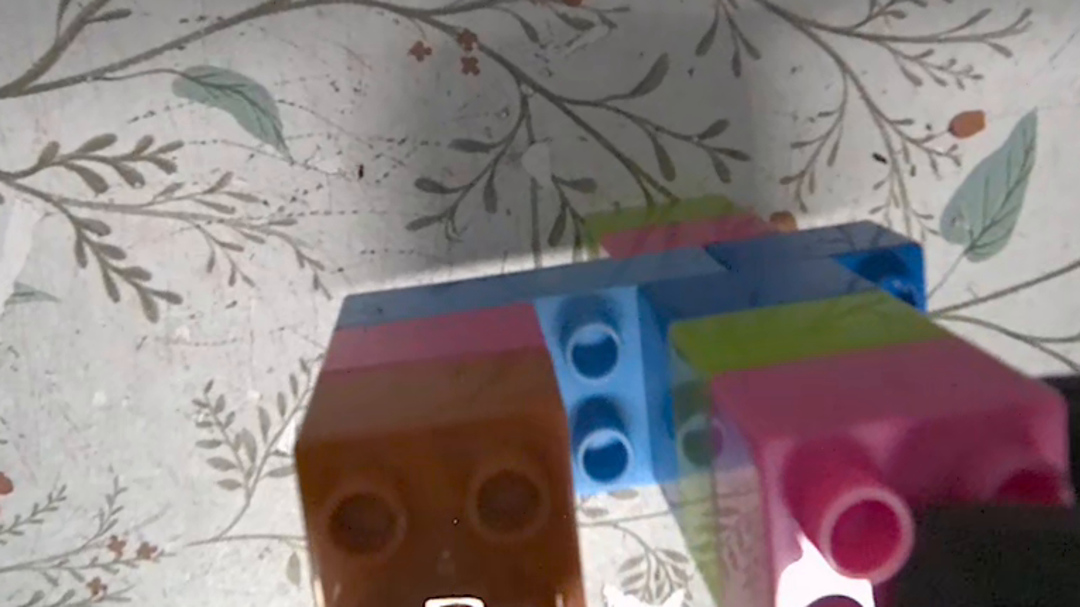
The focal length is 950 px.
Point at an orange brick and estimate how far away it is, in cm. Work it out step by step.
Location: (432, 446)
Edges: (307, 539), (574, 510)
Size in pixels = √((574 - 307)² + (539 - 510)²) = 269 px
Actual size ≈ 3.0 cm
Depth = focal length · actual size / size in pixels = 950 · 3.0 / 269 = 10.6 cm
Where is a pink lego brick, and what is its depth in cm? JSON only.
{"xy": [876, 435], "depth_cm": 9.4}
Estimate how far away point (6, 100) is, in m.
0.192
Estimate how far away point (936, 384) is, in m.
0.101
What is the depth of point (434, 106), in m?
0.200
